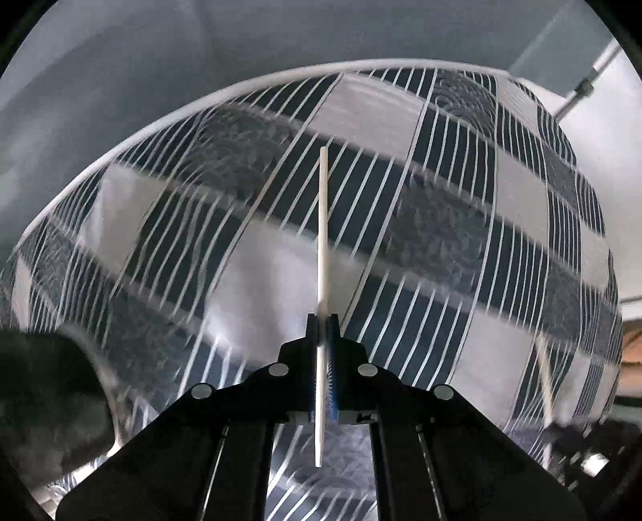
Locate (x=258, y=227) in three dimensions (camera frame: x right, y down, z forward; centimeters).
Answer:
(-3.4, -1.9, 13.3)

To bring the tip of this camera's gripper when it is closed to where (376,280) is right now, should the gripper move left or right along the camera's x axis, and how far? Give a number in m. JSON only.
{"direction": "right", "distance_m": 0.030}

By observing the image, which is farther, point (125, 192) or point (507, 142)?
point (507, 142)

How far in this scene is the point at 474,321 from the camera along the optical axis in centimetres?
12.7

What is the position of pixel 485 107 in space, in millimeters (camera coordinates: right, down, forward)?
(165, -154, 168)

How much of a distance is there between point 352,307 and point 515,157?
8.00 inches

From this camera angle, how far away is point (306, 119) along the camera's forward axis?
0.494 ft

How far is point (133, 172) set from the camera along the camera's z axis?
0.458 feet

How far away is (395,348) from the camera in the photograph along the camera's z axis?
0.402ft

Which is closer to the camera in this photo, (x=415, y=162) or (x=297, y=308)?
(x=297, y=308)

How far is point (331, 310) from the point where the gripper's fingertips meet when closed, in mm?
12

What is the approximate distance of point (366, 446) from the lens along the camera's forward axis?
0.360 ft

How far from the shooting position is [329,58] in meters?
0.165

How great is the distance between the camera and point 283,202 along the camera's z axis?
137mm

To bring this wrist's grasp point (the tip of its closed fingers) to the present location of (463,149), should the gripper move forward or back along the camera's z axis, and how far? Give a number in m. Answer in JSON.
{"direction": "forward", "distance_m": 0.023}

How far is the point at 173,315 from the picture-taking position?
12.2cm

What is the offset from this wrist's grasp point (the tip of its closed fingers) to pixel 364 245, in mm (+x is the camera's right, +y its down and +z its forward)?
(25, -43, 3)

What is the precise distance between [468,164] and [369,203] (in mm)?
92

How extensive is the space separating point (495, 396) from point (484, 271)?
0.088 meters

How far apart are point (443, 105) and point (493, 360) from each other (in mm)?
202

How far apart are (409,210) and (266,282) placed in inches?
3.65

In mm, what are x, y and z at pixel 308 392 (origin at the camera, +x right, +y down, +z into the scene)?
(-4, 42, 71)

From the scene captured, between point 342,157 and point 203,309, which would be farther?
point 342,157

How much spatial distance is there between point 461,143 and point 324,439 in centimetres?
22.3

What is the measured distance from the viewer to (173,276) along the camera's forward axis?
0.414 ft
